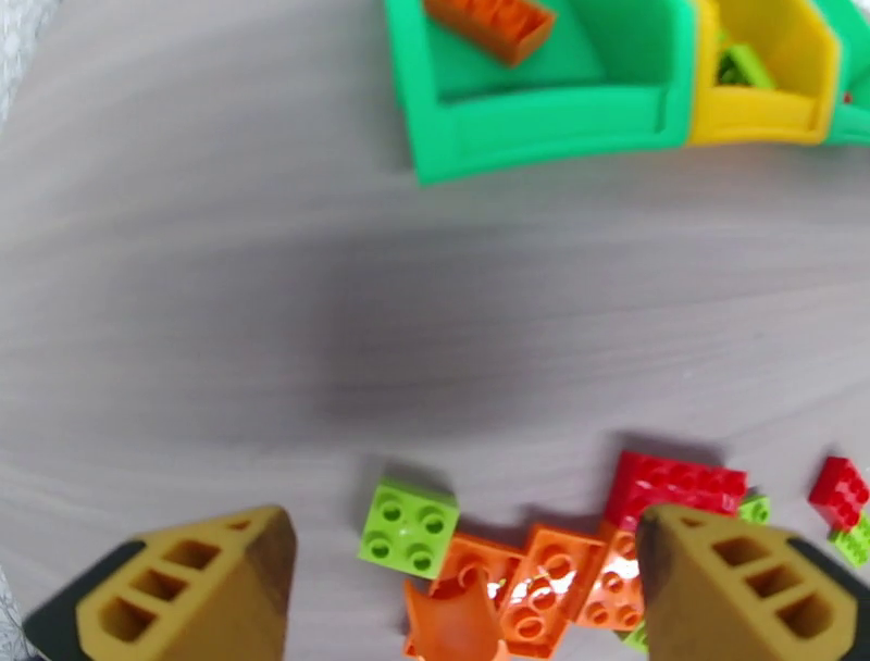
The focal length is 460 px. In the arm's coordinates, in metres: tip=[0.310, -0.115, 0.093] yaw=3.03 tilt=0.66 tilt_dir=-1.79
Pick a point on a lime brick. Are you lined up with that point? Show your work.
Lime brick: at (410, 529)
Going straight down, the gripper lands at: (440, 473)
Gap right in the picture ≈ -0.012 m
Gap up in the picture ≈ -0.019 m
Picture right, in the arm's axes = (cos(yaw), sin(yaw)) = (cos(3.03), sin(3.03)) = (-0.994, 0.111)
Picture up, in the arm's axes = (-sin(yaw), cos(yaw)) = (-0.111, -0.994)
Move = gap right * picture right + gap up * picture up = -0.012 * (-0.994, 0.111) + (-0.019) * (-0.111, -0.994) = (0.014, 0.018) m
Goal = tip + move = (0.310, -0.115) + (0.014, 0.018) = (0.324, -0.097) m
Distance to move = sqrt(0.014^2 + 0.018^2) = 0.023 m
Lined up (within 0.02 m)? 0.023 >= 0.02, so no
